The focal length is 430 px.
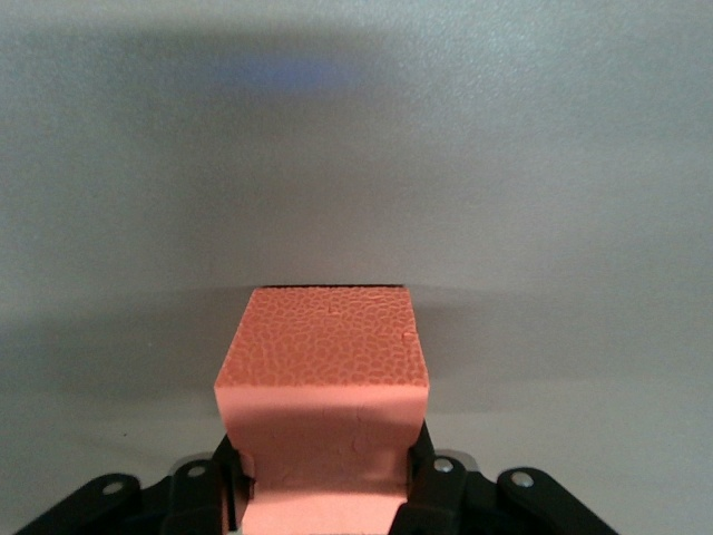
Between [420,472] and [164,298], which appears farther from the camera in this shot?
[164,298]

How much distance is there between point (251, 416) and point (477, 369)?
10.9 centimetres

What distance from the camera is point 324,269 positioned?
0.546 feet

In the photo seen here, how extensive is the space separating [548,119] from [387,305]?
0.273ft

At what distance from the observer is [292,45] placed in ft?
0.435

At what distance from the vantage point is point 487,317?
0.584 ft

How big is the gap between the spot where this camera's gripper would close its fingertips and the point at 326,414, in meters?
0.050

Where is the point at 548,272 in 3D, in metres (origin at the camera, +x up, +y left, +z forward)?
(-0.001, -0.075, 0.170)

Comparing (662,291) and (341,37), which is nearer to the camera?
(341,37)

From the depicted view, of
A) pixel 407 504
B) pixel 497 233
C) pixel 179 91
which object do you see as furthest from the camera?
pixel 497 233

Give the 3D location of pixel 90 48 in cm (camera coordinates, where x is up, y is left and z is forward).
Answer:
(6.8, 8.3, 13.2)

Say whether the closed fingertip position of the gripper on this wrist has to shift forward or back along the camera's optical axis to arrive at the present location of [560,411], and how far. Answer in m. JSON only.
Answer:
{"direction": "forward", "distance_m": 0.038}

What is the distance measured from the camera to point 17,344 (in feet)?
0.587

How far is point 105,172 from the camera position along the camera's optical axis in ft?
0.487

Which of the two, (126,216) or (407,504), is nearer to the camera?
(407,504)

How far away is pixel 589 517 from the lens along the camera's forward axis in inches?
3.64

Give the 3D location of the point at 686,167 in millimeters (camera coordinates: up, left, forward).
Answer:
(36, -117, 152)

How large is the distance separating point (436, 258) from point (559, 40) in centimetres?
8.2

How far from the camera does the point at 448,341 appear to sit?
18.3cm

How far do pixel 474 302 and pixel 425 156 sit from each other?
0.063 m

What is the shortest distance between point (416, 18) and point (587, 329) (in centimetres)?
13.9

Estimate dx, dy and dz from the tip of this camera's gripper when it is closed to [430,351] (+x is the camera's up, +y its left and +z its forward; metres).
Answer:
(0.024, -0.041, 0.021)

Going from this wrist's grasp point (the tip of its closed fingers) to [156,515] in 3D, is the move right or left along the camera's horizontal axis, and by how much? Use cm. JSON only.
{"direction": "left", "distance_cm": 3.8}

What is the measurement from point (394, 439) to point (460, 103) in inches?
4.23

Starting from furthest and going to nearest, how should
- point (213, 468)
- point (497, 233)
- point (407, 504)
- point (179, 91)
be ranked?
point (497, 233) → point (179, 91) → point (213, 468) → point (407, 504)

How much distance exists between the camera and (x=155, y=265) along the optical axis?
0.165 metres

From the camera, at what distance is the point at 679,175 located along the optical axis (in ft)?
0.504
